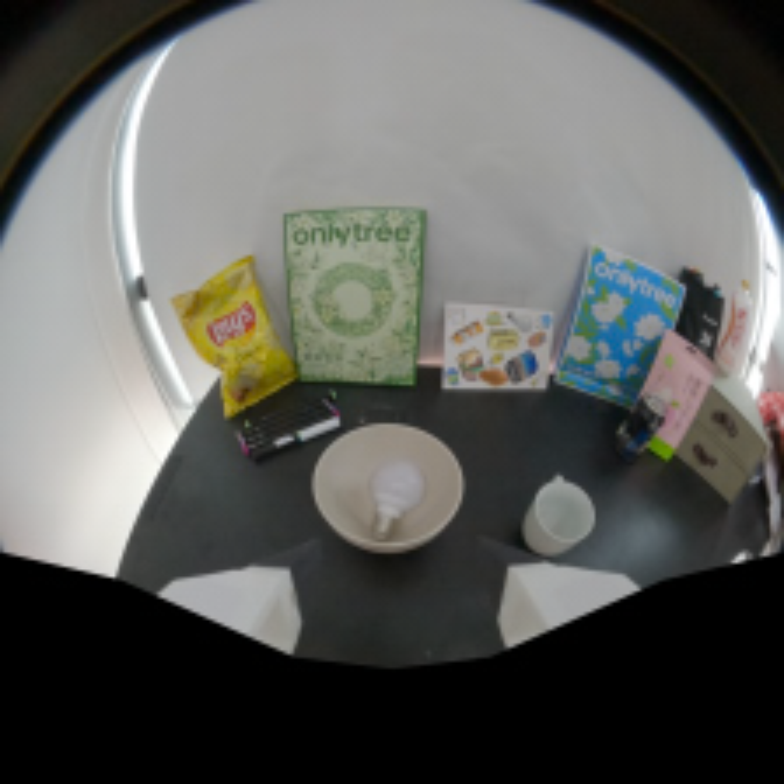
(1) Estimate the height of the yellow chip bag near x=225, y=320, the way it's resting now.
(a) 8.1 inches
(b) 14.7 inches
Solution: (a) 8.1 inches
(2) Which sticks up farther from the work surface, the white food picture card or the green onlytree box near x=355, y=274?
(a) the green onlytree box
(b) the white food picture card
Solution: (a) the green onlytree box
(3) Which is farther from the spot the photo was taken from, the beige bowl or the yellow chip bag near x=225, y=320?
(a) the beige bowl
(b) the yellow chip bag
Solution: (b) the yellow chip bag
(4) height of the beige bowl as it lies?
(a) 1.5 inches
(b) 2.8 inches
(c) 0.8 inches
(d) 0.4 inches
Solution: (b) 2.8 inches
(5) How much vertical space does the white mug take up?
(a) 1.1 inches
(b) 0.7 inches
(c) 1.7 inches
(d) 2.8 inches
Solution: (d) 2.8 inches
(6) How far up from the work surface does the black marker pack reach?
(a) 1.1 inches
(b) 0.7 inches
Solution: (b) 0.7 inches
